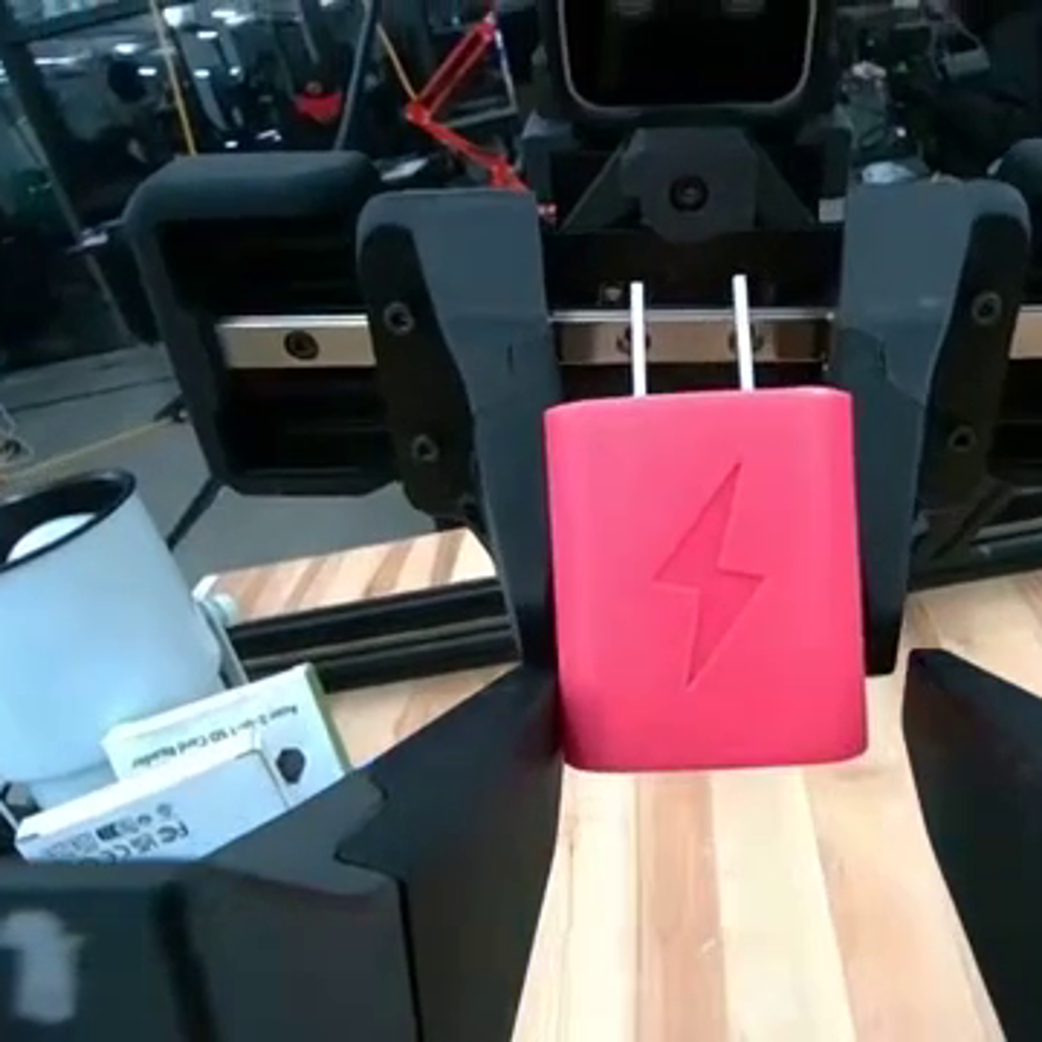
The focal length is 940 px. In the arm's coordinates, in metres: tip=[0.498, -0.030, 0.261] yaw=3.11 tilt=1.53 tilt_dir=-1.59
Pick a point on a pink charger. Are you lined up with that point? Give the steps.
Pink charger: at (704, 580)
Spot straight below the gripper: (743, 693)
Gap right in the picture: about -0.002 m
Gap up in the picture: about -0.007 m, ignoring height (the point only appears above the landing spot because of the viewpoint)
Picture right, in the arm's axes = (cos(yaw), sin(yaw)) = (cos(3.11), sin(3.11)) = (-1.000, 0.032)
Picture up, in the arm's axes = (-sin(yaw), cos(yaw)) = (-0.032, -1.000)
Move = gap right * picture right + gap up * picture up = -0.002 * (-1.000, 0.032) + (-0.007) * (-0.032, -1.000) = (0.002, 0.007) m
Target = tip + move = (0.498, -0.030) + (0.002, 0.007) = (0.500, -0.023) m
Length of the move = sqrt(0.002^2 + 0.007^2) = 0.007 m
Lined up (within 0.02 m)? 0.007 < 0.02, so yes
